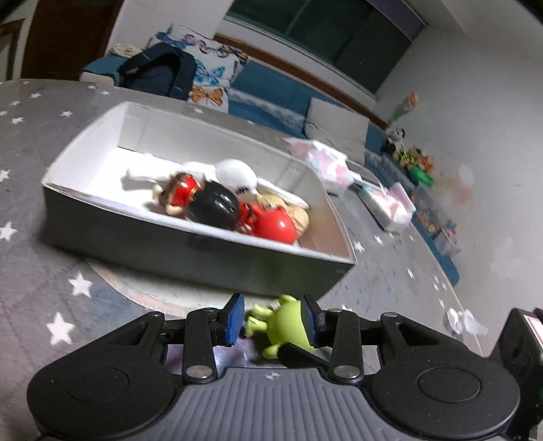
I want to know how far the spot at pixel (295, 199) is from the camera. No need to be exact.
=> 320mm
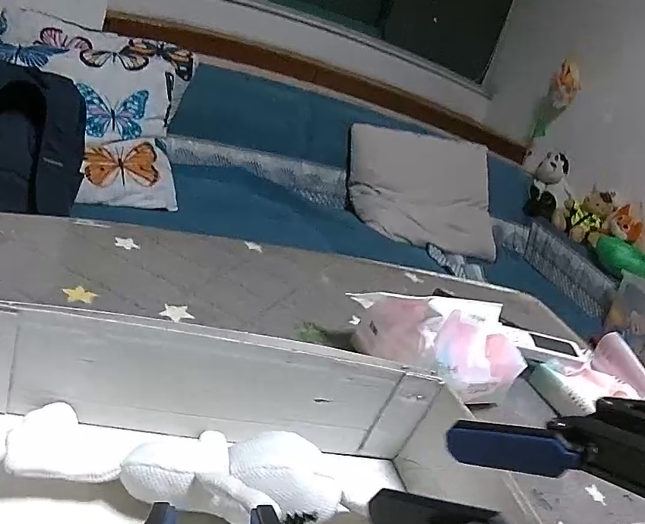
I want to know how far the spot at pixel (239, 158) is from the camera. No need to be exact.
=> 1856mm
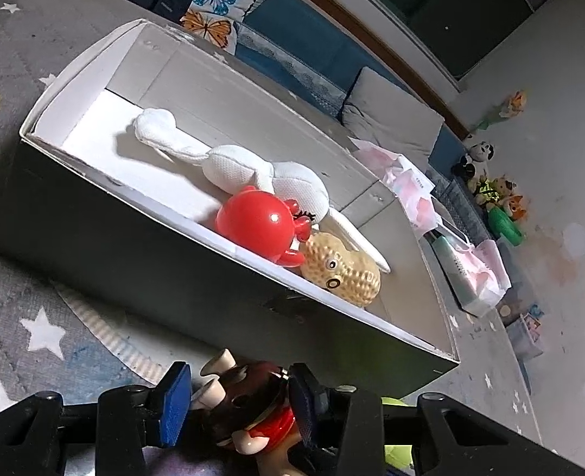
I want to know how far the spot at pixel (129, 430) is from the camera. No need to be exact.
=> 74mm
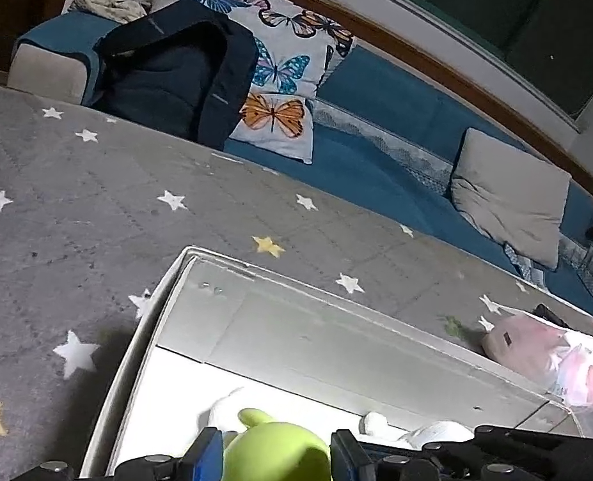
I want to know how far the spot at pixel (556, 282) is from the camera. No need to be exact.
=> 1831mm
